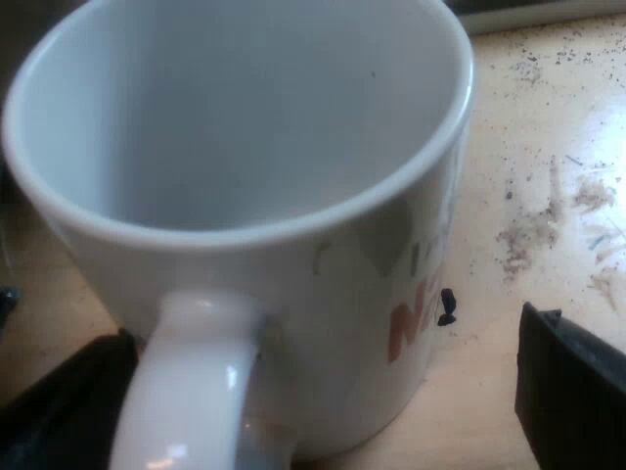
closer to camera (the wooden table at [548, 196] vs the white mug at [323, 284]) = the white mug
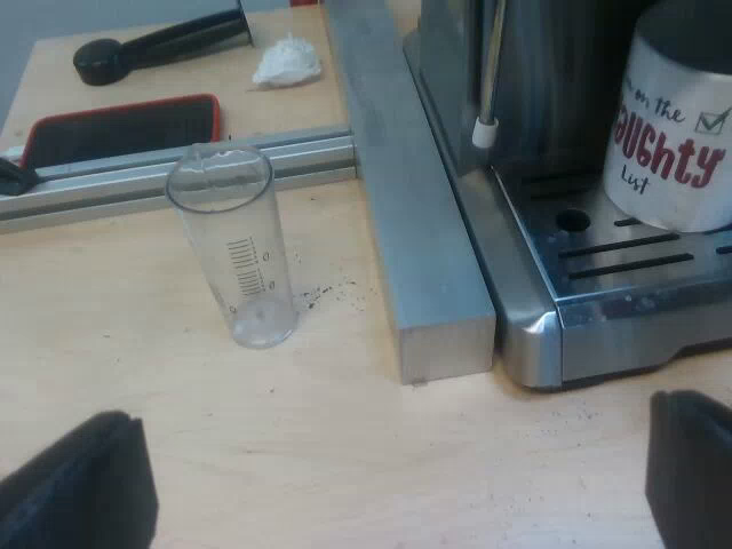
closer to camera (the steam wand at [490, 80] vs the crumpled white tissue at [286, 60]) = the steam wand
